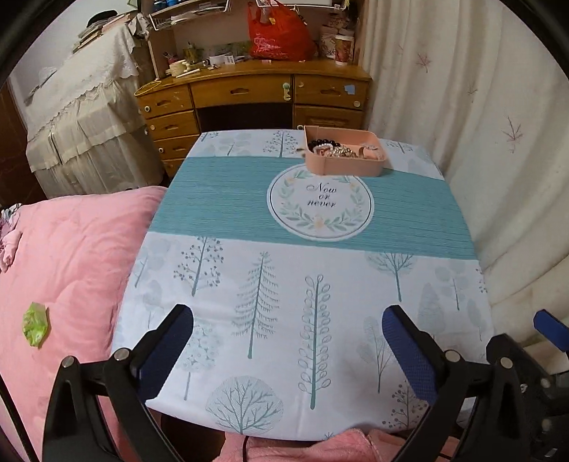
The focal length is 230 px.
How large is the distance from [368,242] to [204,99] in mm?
1016

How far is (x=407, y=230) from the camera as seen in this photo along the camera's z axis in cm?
37.1

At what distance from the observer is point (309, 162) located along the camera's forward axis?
0.45m

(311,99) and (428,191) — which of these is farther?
(311,99)

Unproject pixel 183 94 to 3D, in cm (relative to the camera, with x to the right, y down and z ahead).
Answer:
(-49.5, -68.1, 88.0)

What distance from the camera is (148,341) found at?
2.81 inches

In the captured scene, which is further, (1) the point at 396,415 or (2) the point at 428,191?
(2) the point at 428,191

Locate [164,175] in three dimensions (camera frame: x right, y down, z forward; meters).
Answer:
(-0.825, -0.391, 1.372)

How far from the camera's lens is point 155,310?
0.29 metres

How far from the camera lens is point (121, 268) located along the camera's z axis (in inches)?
19.50

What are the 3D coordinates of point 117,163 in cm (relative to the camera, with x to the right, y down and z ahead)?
(-104.8, -44.4, 108.9)

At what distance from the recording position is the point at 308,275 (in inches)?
12.83

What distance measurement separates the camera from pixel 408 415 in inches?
7.56

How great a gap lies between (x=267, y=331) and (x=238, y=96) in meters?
1.01

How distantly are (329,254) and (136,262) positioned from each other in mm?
341

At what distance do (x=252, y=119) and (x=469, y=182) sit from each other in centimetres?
102.2

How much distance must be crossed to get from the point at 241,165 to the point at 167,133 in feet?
2.96

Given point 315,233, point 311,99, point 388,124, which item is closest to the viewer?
point 315,233

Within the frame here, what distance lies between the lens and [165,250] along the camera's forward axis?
1.166 ft

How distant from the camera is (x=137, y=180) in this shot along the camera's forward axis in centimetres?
119.2

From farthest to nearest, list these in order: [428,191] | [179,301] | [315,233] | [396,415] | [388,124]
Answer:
[388,124] → [428,191] → [315,233] → [179,301] → [396,415]

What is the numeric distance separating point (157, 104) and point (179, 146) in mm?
302

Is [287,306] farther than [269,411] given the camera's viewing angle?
Yes
